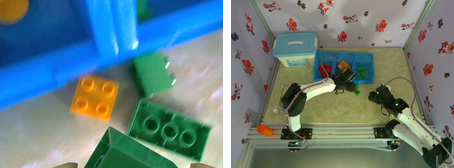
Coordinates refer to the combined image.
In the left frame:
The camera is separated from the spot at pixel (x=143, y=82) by 0.16 metres.
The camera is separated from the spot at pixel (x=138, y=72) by 0.16 metres.
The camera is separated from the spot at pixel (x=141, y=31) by 0.13 metres.
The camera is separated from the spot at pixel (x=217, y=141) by 0.18 metres.
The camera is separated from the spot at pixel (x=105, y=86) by 0.16 metres.
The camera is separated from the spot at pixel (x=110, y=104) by 0.16 metres.
